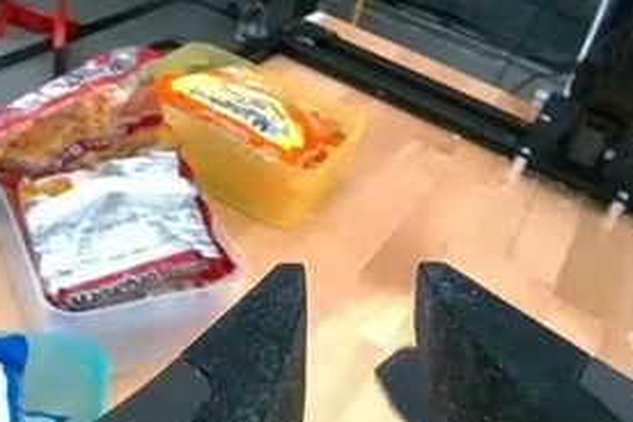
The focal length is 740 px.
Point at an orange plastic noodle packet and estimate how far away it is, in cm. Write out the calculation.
Pixel: (228, 97)
Endpoints: (182, 73), (328, 151)
Apparent span = √((328 - 182)² + (151 - 73)²) = 166 px
True span ≈ 13.8 cm
Distance from the camera = focal length · true span / apparent span = 740 · 13.8 / 166 = 61.5 cm
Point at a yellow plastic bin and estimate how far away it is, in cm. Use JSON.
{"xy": [274, 189], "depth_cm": 58.6}
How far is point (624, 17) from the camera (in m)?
1.186
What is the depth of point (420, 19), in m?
3.571
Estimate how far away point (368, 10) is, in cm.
352.1
